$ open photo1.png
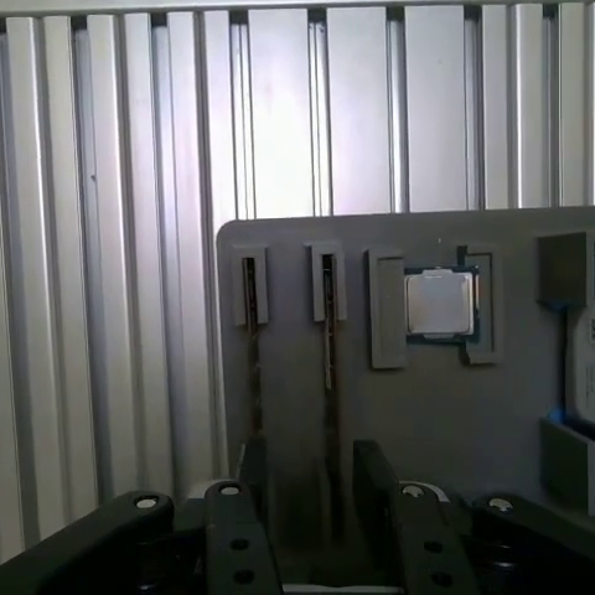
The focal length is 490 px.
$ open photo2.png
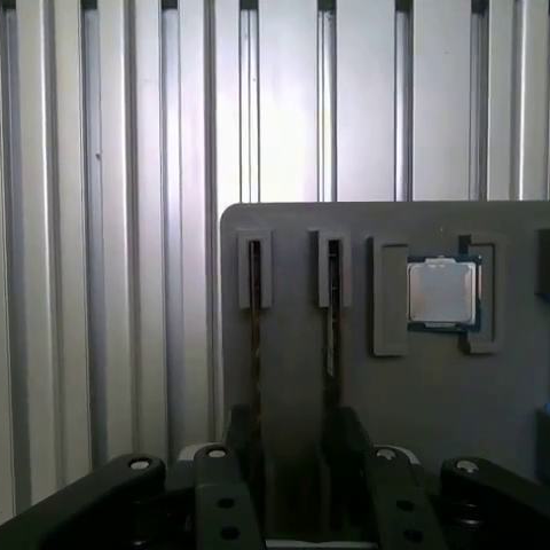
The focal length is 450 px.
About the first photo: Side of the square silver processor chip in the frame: right.
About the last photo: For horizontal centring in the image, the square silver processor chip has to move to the left.
